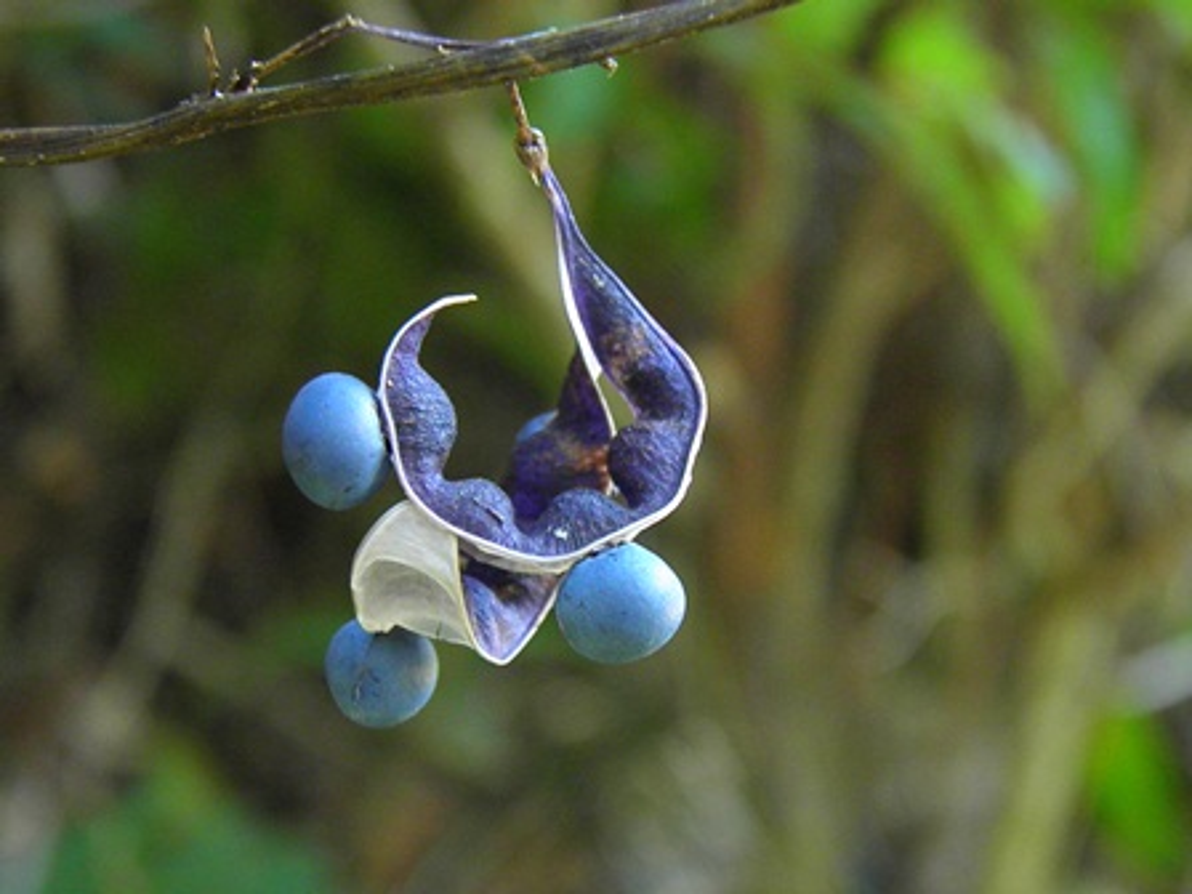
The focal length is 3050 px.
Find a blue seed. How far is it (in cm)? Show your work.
Position in the image: (336, 443)
Edges: (328, 373), (341, 506)
Span in pixels = sqrt((341 - 328)**2 + (506 - 373)**2) = 134 px
Real span ~ 1.0 cm
Distance = focal length * real span / span in pixels = 3050 * 1.0 / 134 = 22.8 cm
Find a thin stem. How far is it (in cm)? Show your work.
Position in the image: (344, 33)
Edges: (232, 81), (480, 41)
Span in pixels = sqrt((480 - 232)**2 + (81 - 41)**2) = 251 px
Real span ~ 1.9 cm
Distance = focal length * real span / span in pixels = 3050 * 1.9 / 251 = 23.1 cm
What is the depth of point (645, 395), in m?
0.243
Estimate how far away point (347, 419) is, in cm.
23.1
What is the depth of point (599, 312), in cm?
24.3
